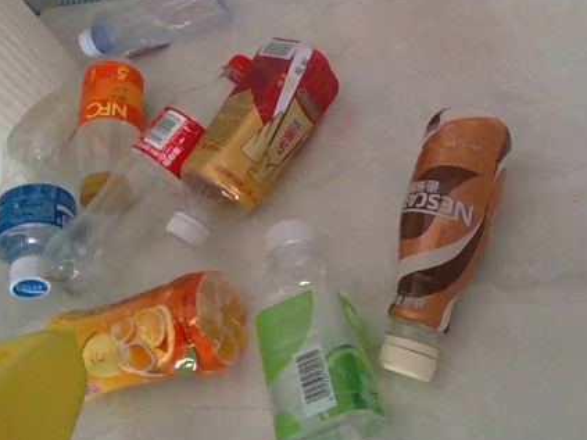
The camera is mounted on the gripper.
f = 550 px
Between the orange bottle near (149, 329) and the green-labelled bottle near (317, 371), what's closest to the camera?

The green-labelled bottle.

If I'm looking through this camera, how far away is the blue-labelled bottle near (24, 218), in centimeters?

~44.4 cm.

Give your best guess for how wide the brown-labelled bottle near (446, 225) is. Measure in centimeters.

~5.0 cm.

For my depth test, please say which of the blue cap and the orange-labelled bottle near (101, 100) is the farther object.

The blue cap.

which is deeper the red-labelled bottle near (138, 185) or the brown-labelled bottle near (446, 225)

The red-labelled bottle.

